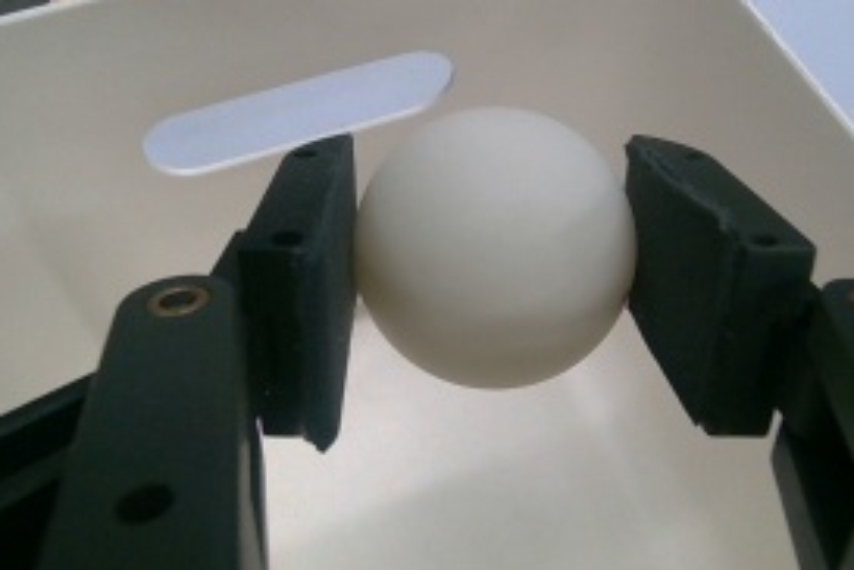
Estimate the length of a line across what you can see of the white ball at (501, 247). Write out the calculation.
Real size ~ 4.3 cm
Edges: (358, 247), (633, 247)
Size in pixels = 633 - 358 = 275 px
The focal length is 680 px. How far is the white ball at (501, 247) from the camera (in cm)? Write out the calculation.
Distance from the camera = focal length * real size / size in pixels = 680 * 4.3 / 275 = 10.6 cm
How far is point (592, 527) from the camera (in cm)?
22.8
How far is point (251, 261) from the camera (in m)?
0.081
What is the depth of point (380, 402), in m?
0.242
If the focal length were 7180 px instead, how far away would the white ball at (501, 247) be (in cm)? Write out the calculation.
Distance from the camera = focal length * real size / size in pixels = 7180 * 4.3 / 275 = 112.3 cm
